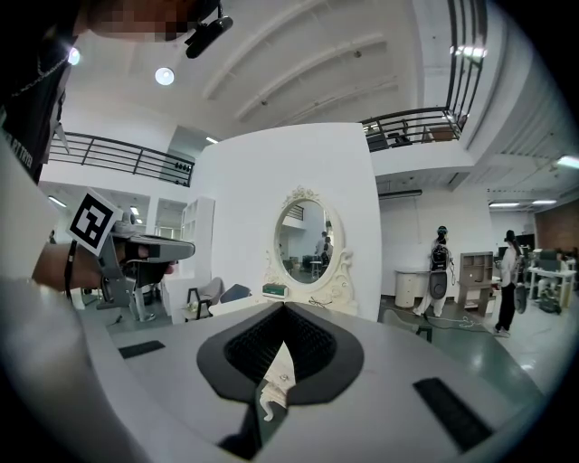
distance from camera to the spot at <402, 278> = 225.8 centimeters.
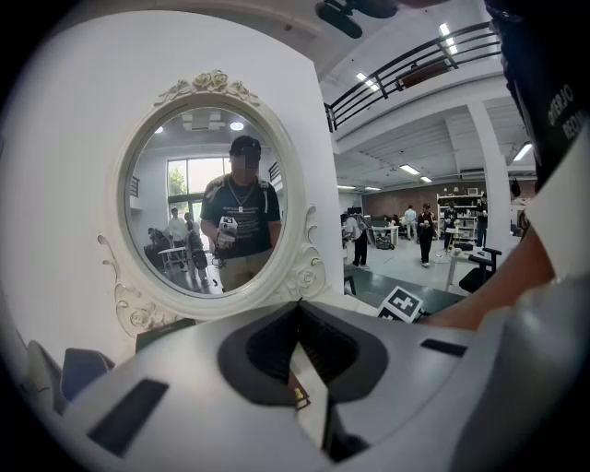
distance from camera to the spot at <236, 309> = 33.5 centimeters.
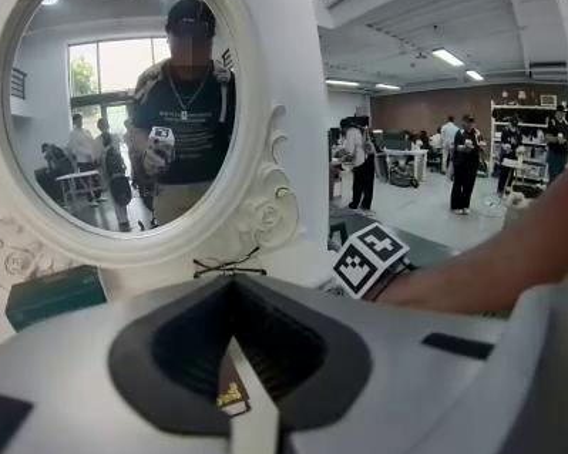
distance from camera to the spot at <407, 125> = 483.4 centimeters.
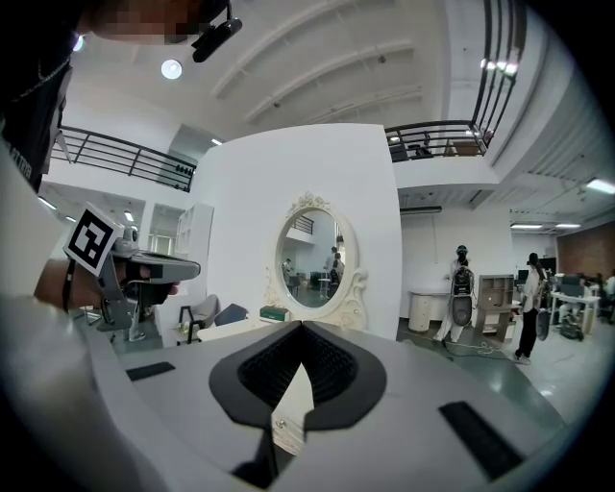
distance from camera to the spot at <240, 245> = 120.9 centimeters.
